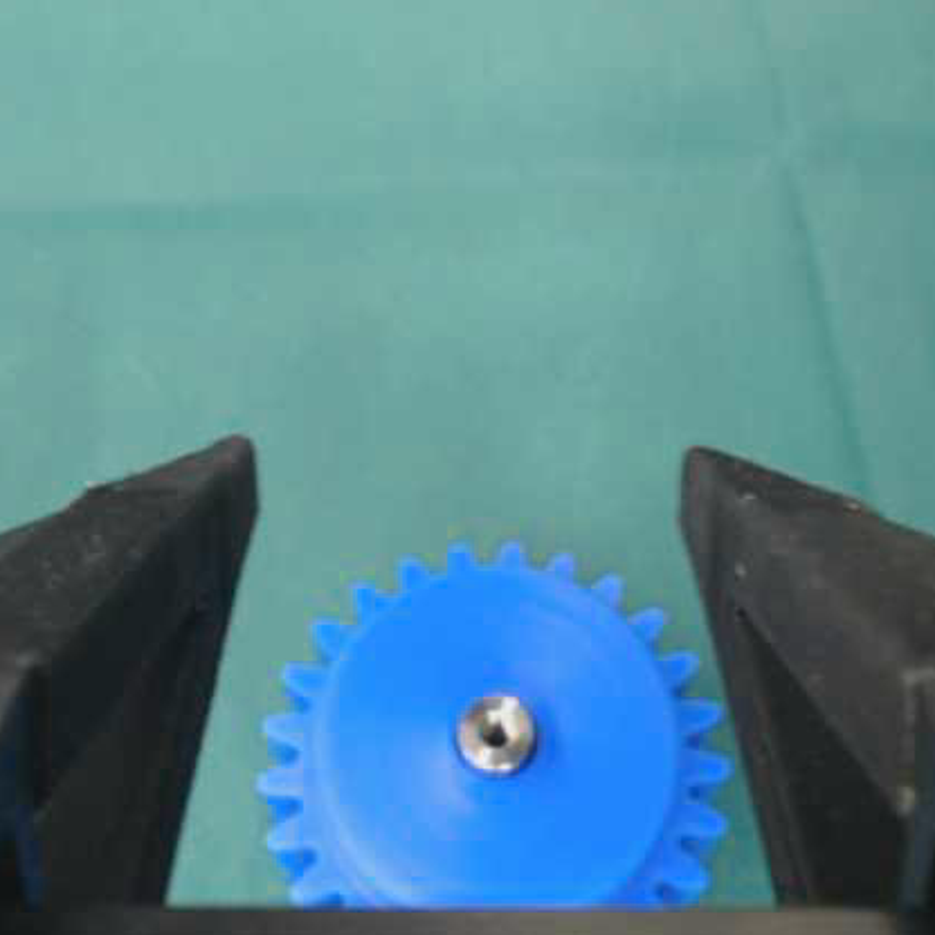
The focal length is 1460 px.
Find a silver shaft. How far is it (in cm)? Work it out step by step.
Pixel: (497, 731)
Endpoints: (457, 736), (536, 736)
Apparent size = 536 - 457 = 79 px
Actual size ≈ 1.2 cm
Depth = focal length · actual size / apparent size = 1460 · 1.2 / 79 = 22.2 cm
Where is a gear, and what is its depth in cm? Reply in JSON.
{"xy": [394, 769], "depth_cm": 23.1}
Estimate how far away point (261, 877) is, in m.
0.267
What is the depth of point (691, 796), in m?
0.249
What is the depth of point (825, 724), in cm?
12.7
